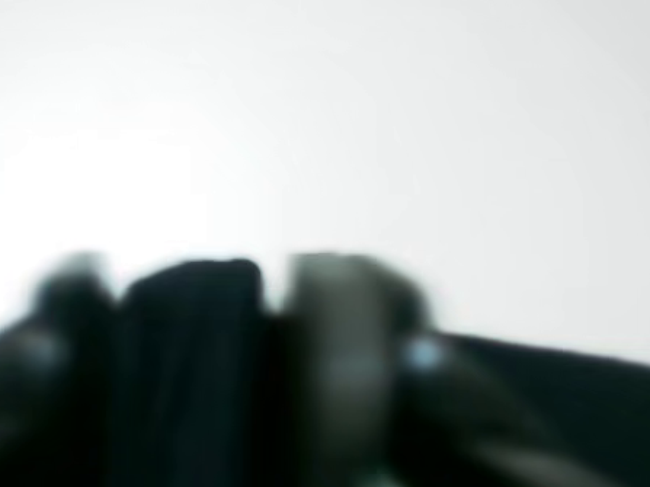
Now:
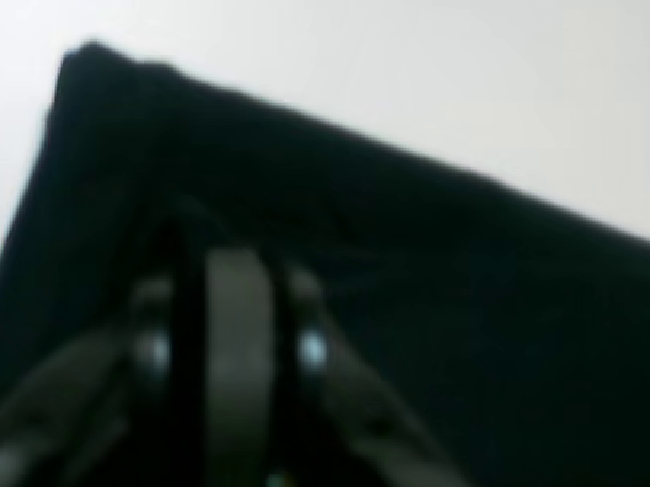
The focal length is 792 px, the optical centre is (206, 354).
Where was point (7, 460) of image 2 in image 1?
on the gripper
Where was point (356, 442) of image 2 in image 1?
on the gripper
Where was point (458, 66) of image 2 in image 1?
out of view
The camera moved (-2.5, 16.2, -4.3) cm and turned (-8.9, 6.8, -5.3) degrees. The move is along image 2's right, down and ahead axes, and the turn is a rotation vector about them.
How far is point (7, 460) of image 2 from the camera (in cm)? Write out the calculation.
Same point in image 1: it moves with the camera, so can't triangulate
Depth by eye ≈ 8.2 cm
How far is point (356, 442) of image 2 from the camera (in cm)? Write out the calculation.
Same point in image 1: it moves with the camera, so can't triangulate
Depth by eye ≈ 8.8 cm
